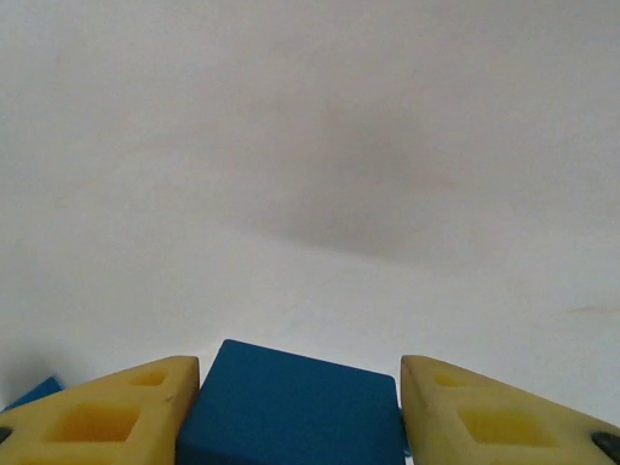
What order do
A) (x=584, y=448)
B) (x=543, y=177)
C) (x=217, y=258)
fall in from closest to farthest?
(x=584, y=448), (x=543, y=177), (x=217, y=258)

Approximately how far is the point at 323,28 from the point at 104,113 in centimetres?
8.8

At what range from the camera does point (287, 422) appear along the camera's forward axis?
0.082 metres

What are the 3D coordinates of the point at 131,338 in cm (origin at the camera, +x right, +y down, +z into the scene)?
(-7.2, 4.3, 19.2)

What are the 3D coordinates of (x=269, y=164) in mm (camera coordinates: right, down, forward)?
(-15, -25, 172)

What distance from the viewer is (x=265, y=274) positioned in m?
0.179

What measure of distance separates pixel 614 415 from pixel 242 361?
0.148 meters

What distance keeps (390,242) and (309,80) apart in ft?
0.210

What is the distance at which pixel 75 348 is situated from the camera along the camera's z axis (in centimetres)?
19.6

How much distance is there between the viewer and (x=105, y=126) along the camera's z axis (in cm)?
17.7

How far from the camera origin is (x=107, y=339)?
0.193 m

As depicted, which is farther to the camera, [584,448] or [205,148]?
[205,148]

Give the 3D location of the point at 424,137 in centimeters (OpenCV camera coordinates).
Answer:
(3.9, -3.3, 16.3)

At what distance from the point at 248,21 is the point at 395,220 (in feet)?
0.287

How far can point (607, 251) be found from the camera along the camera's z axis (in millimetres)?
162

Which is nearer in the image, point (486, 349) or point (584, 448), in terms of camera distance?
point (584, 448)

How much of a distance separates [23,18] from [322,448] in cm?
18.8

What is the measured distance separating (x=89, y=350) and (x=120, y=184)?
0.071 meters

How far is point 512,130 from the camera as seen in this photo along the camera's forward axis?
0.159 meters

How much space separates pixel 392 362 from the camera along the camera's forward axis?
0.587ft

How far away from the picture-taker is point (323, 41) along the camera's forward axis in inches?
6.37

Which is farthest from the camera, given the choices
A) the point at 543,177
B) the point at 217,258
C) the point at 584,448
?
the point at 217,258

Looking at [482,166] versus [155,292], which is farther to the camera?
[155,292]
